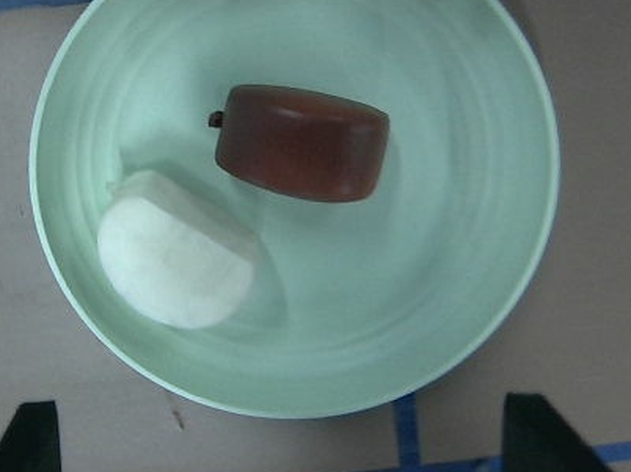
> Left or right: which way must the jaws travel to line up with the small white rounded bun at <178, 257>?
Looks like left.
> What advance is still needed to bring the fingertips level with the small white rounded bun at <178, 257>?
10.9 centimetres in the pointing direction.
